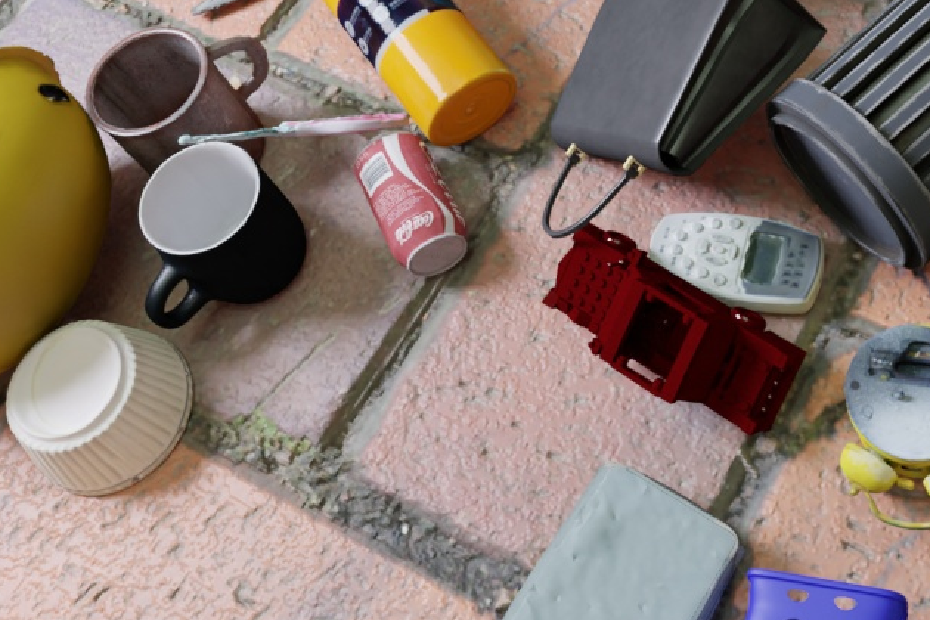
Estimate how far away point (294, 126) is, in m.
0.925
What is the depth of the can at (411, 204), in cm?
93.6
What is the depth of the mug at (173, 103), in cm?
98.2
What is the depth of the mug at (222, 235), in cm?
92.1
